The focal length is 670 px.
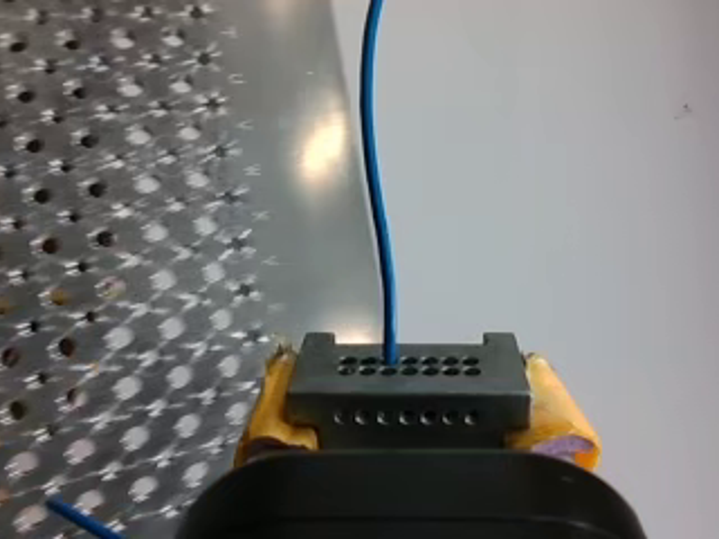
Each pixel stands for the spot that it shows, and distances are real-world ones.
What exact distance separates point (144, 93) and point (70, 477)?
0.508 ft

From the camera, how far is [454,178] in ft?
1.134

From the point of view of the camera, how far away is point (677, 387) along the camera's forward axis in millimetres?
381

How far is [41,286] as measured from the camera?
0.877ft

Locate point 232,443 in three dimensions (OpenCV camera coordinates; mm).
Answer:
(-52, 72, 282)

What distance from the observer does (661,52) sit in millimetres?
392

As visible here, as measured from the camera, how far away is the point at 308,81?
1.015 feet

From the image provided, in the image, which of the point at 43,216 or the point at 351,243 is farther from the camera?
the point at 351,243

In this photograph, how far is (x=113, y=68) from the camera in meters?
0.284

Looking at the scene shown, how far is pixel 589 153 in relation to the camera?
374 mm

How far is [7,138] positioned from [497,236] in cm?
22.5

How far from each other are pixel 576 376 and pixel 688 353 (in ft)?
0.256

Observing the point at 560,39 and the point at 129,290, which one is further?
the point at 560,39

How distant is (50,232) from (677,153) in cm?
33.6

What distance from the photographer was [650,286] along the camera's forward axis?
1.248 ft

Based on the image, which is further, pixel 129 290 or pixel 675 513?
pixel 675 513

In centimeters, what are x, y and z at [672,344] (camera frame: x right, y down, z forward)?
(18.1, 4.4, 38.2)
